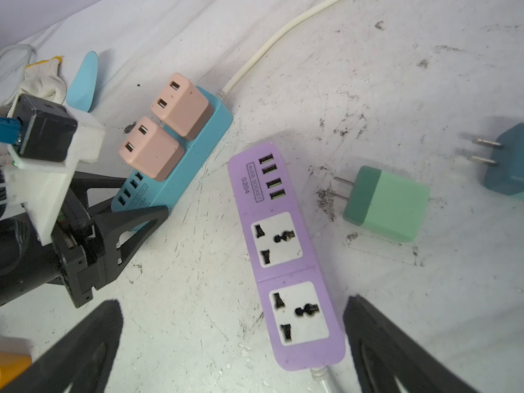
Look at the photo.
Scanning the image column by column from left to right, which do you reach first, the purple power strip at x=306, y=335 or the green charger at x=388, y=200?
the purple power strip
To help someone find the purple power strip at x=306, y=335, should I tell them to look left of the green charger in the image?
yes
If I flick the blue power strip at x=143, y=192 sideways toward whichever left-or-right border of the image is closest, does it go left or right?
left
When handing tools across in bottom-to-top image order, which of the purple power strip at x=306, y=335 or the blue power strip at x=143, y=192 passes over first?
the purple power strip
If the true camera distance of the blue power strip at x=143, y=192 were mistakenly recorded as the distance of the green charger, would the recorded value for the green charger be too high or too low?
too high
